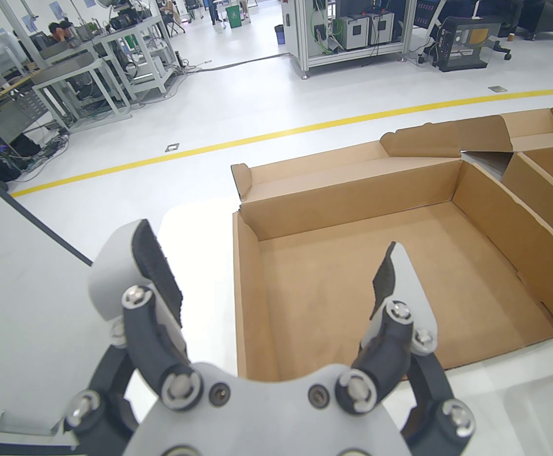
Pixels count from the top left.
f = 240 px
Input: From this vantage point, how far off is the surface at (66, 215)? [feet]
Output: The distance between the lens and the surface at (66, 215) is 5.8 ft.
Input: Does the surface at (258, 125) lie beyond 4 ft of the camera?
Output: Yes.
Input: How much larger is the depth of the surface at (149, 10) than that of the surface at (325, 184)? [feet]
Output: The surface at (149, 10) sits deeper in the scene than the surface at (325, 184), by 9.8 ft.
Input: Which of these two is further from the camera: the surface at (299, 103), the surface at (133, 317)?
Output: Measured from the camera, the farther of the surface at (299, 103) and the surface at (133, 317) is the surface at (299, 103).
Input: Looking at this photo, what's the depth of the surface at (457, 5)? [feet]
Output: By my estimate, the surface at (457, 5) is 7.3 ft from the camera.
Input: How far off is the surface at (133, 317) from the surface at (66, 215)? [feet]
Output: The real-world distance between the surface at (66, 215) and the surface at (133, 317) is approximately 7.7 ft.
